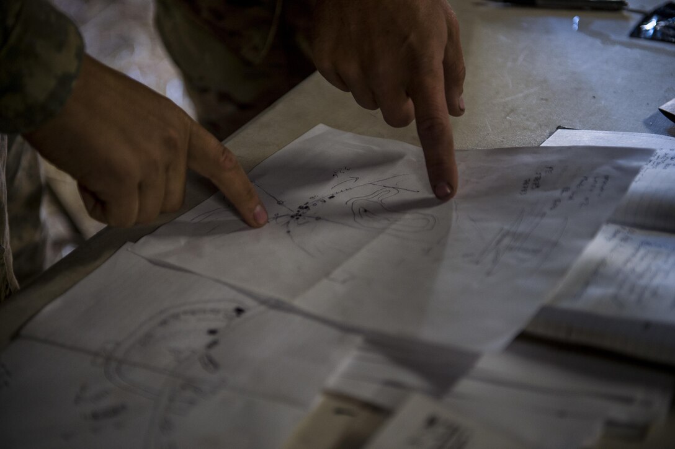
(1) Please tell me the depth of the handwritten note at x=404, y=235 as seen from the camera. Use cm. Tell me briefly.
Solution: About 47.4 centimetres.
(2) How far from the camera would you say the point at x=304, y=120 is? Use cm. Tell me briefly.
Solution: Roughly 64.8 centimetres.
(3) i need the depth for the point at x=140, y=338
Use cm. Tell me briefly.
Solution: 41.8 centimetres or so.
